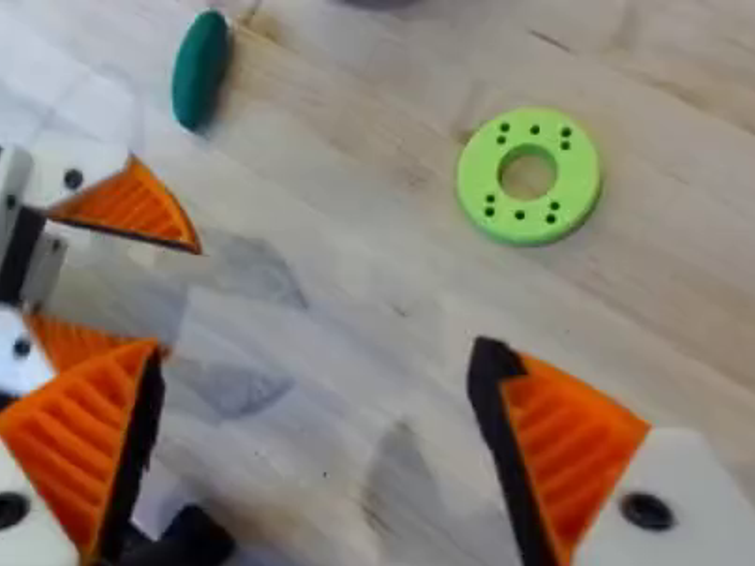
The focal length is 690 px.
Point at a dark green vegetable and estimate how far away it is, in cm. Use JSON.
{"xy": [201, 62], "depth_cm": 50.6}
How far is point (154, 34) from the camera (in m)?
0.556
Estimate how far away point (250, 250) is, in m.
0.508
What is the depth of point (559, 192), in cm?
43.2
